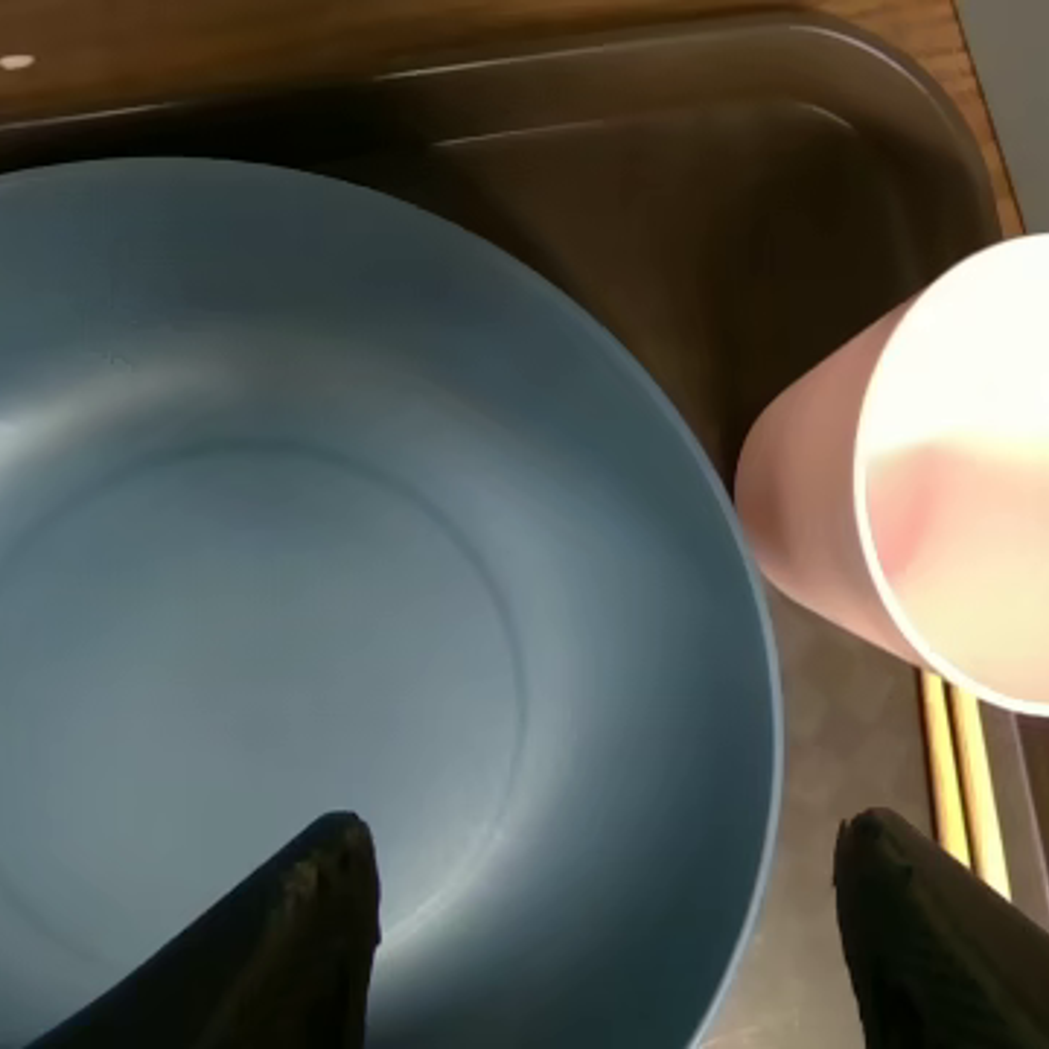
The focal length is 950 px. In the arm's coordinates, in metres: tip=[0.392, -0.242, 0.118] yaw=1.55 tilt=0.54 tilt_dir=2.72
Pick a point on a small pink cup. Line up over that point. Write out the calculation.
Small pink cup: pixel (1000, 490)
Where the gripper would land: (481, 694)
Offset right in the picture ~ 0.107 m
Offset up in the picture ~ 0.046 m
Picture right, in the arm's axes = (cos(yaw), sin(yaw)) = (cos(1.55), sin(1.55)) = (0.021, 1.000)
Picture up, in the arm's axes = (-sin(yaw), cos(yaw)) = (-1.000, 0.021)
Move = offset right * picture right + offset up * picture up = 0.107 * (0.021, 1.000) + 0.046 * (-1.000, 0.021) = (-0.044, 0.108) m
Goal = tip + move = (0.392, -0.242) + (-0.044, 0.108) = (0.348, -0.134) m
Distance to move = sqrt((-0.044)**2 + 0.108**2) = 0.117 m
Already lined up (within 0.02 m)? 0.117 >= 0.02, so no
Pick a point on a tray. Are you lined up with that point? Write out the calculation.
Tray: pixel (724, 170)
Where the gripper would land: (481, 694)
Offset right in the picture ~ 0.055 m
Offset up in the picture ~ 0.123 m
Picture right, in the arm's axes = (cos(yaw), sin(yaw)) = (cos(1.55), sin(1.55)) = (0.021, 1.000)
Picture up, in the arm's axes = (-sin(yaw), cos(yaw)) = (-1.000, 0.021)
Move = offset right * picture right + offset up * picture up = 0.055 * (0.021, 1.000) + 0.123 * (-1.000, 0.021) = (-0.122, 0.058) m
Goal = tip + move = (0.392, -0.242) + (-0.122, 0.058) = (0.270, -0.184) m
Distance to move = sqrt((-0.122)**2 + 0.058**2) = 0.135 m
Lined up (within 0.02 m)? 0.135 >= 0.02, so no
